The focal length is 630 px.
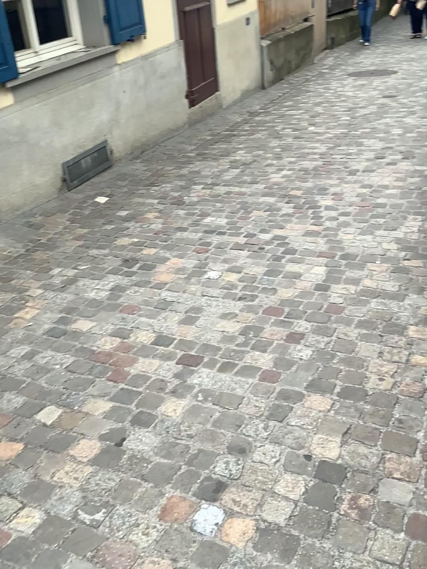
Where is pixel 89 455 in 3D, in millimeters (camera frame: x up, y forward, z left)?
(-560, 2055, 407)

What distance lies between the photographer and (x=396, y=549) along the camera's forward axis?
65.2 inches

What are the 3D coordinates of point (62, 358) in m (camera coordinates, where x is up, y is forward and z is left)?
(-0.31, 2.61, 0.63)

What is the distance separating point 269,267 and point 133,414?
1.33 metres

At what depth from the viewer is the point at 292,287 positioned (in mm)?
3064

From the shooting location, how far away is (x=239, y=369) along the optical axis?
8.03 feet

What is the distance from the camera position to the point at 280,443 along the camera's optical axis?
205cm

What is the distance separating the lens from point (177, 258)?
350 cm

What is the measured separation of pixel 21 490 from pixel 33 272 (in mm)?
1699

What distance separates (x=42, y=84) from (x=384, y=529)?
3840 millimetres

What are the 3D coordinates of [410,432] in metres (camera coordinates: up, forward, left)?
(-0.48, 2.07, -0.64)

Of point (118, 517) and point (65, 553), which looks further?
point (118, 517)

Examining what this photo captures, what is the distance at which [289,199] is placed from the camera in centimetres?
434

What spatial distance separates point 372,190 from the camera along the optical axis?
4.41 metres

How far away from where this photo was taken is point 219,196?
14.7 feet

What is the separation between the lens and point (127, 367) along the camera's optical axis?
2.52m

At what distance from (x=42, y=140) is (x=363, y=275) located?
2.63 m

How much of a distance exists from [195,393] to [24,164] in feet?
9.04

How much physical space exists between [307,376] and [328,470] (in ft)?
1.66
